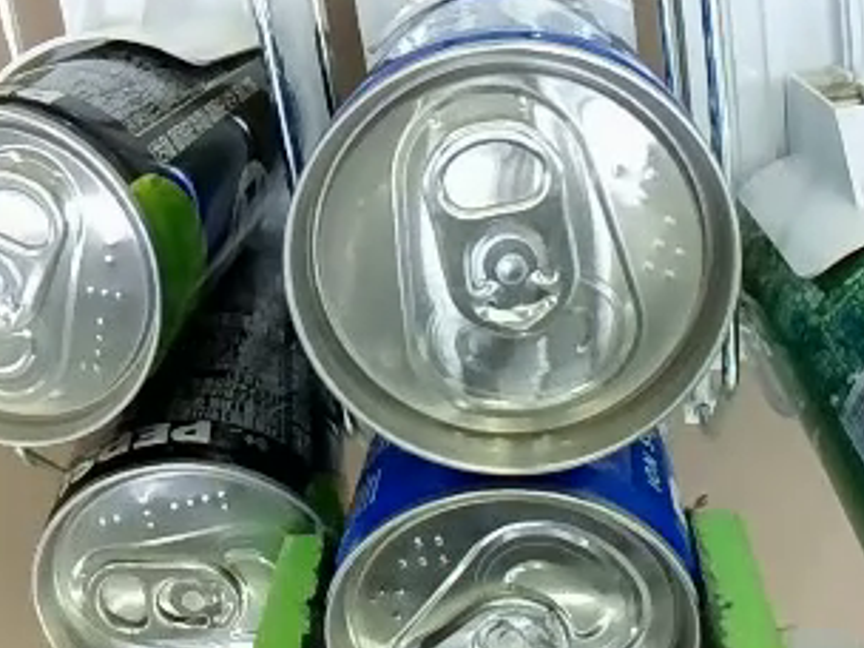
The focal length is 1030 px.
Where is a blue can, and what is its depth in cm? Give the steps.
Position in the image: (513, 615)
Edge pixels: (327, 610), (696, 599)
Apparent size = sqrt((696 - 327)^2 + (610 - 599)^2) = 369 px
True size: about 4.7 cm
Depth = focal length * true size / apparent size = 1030 * 4.7 / 369 = 13.1 cm
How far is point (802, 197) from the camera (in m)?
0.212
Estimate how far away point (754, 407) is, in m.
0.277
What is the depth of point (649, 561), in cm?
12.4
